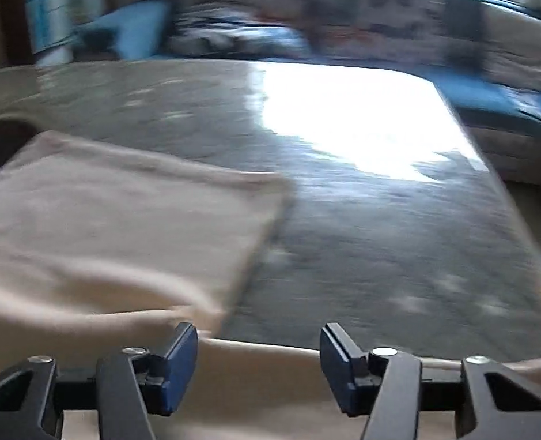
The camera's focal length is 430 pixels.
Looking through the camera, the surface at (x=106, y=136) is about 16.5 in away.
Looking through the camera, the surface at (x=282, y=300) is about 10.2 in away.
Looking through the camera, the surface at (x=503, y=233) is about 12.5 in away.
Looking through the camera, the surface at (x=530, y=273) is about 11.1 in away.
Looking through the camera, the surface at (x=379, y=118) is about 18.7 in away.
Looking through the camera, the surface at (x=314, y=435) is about 7.2 in away.
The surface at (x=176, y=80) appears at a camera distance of 21.7 in.
